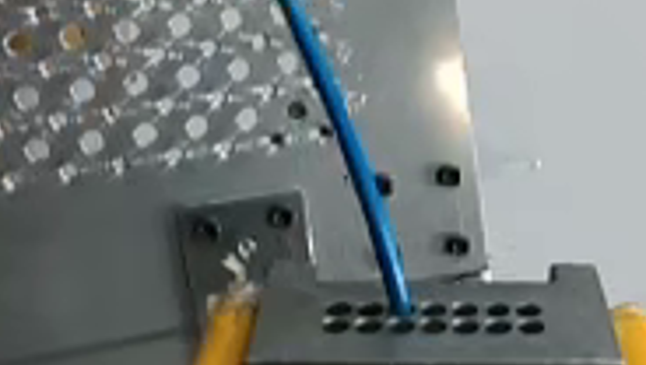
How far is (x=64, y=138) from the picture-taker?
41.6 cm

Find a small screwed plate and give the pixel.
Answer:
(247, 240)

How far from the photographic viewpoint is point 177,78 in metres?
0.420

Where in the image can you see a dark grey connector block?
[430, 342]

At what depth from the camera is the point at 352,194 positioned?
43.4 cm

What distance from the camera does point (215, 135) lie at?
424mm

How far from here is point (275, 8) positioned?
0.422m

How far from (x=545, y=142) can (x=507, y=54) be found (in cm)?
9.7

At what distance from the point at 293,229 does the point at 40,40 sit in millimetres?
120

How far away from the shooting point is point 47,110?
1.357 ft

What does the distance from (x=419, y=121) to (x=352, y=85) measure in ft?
0.103

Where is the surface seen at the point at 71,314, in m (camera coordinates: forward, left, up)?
(0.423, 0.097, -0.051)

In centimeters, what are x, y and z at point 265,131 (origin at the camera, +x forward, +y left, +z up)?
(42.6, 2.3, 2.0)

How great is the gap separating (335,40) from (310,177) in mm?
56

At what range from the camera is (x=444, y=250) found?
0.442 m

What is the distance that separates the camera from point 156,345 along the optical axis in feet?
1.408
